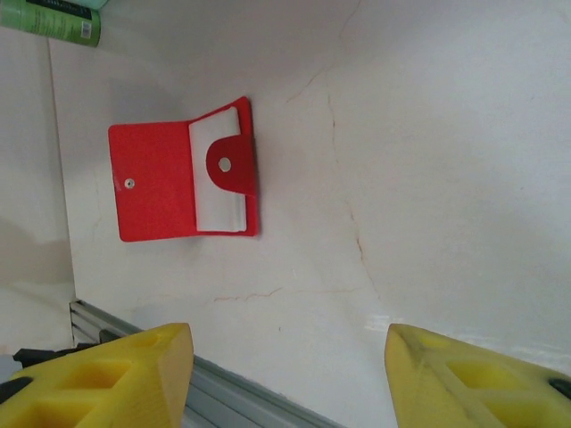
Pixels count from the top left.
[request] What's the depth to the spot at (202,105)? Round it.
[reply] Approximately 12 in.
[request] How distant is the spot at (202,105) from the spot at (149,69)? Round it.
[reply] Approximately 5 in.
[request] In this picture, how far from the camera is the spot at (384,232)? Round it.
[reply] Approximately 8 in.
